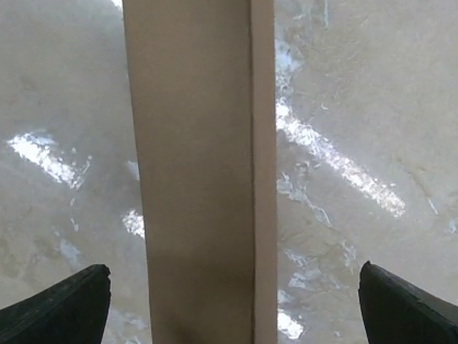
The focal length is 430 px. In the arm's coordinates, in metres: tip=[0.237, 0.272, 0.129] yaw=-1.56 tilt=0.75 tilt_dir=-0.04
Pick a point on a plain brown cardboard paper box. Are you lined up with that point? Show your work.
Plain brown cardboard paper box: at (199, 20)
Where the gripper would land if it went straight down: (230, 261)
Gap right in the picture ~ -0.011 m
Gap up in the picture ~ 0.088 m
Picture right, in the arm's axes = (cos(yaw), sin(yaw)) = (cos(-1.56), sin(-1.56)) = (0.011, -1.000)
Picture up, in the arm's axes = (-sin(yaw), cos(yaw)) = (1.000, 0.011)
Move = gap right * picture right + gap up * picture up = -0.011 * (0.011, -1.000) + 0.088 * (1.000, 0.011) = (0.088, 0.012) m
Target = tip + move = (0.237, 0.272) + (0.088, 0.012) = (0.325, 0.284) m
Length of the move = sqrt(0.088**2 + 0.012**2) = 0.089 m
Lined up (within 0.02 m)? 0.089 >= 0.02, so no
